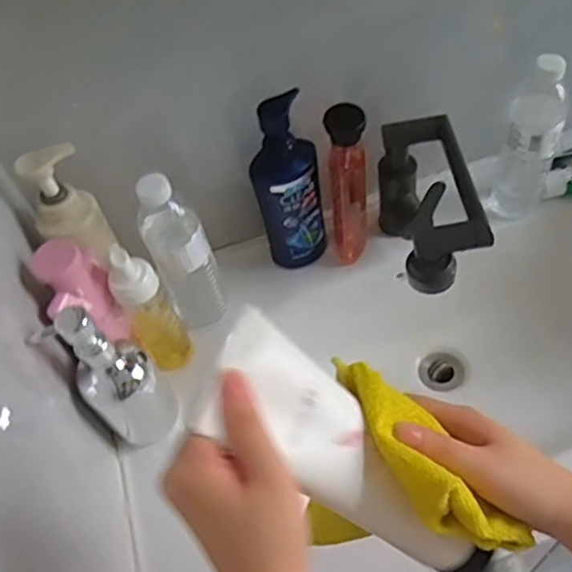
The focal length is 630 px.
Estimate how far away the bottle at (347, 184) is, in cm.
75.3
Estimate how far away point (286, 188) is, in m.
0.71
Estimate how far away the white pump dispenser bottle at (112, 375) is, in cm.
61.3
